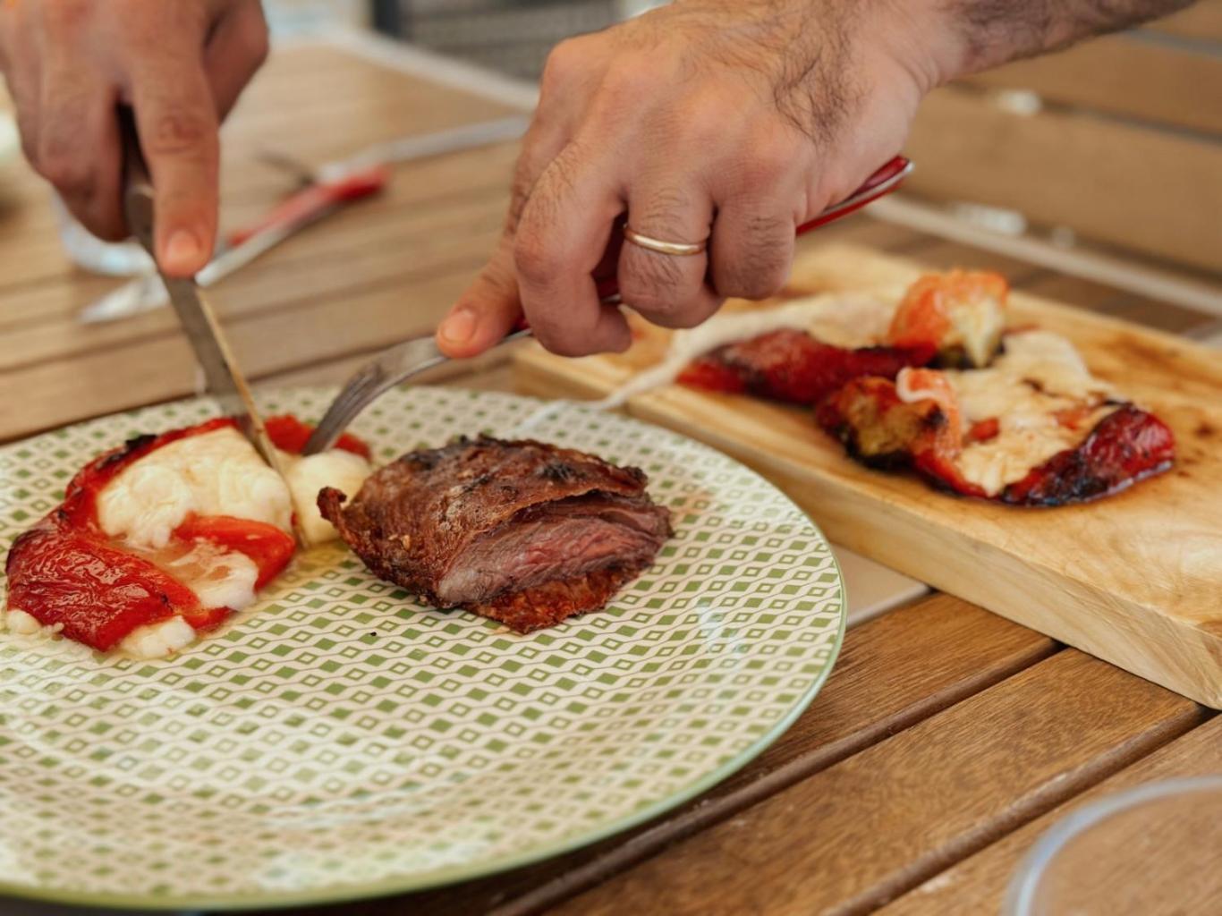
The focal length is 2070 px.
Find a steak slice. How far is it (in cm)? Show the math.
Pixel: (504, 529)
Edge pixels: (324, 517), (666, 537)
Size in pixels = sqrt((666 - 324)^2 + (537 - 517)^2) = 343 px
Real size: about 8.7 cm
Depth = focal length * real size / size in pixels = 2070 * 8.7 / 343 = 52.5 cm
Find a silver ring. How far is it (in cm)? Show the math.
Pixel: (664, 244)
Edge pixels: (623, 236), (703, 250)
Size in pixels = sqrt((703 - 623)^2 + (250 - 236)^2) = 81 px
Real size: about 2.1 cm
Depth = focal length * real size / size in pixels = 2070 * 2.1 / 81 = 53.7 cm
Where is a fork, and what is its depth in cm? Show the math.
Pixel: (610, 293)
Edge pixels: (307, 445), (908, 166)
Size in pixels = sqrt((908 - 307)^2 + (445 - 166)^2) = 663 px
Real size: about 18.3 cm
Depth = focal length * real size / size in pixels = 2070 * 18.3 / 663 = 57.1 cm
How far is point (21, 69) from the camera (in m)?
0.63
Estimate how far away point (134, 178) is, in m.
0.62
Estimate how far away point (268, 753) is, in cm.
46.7
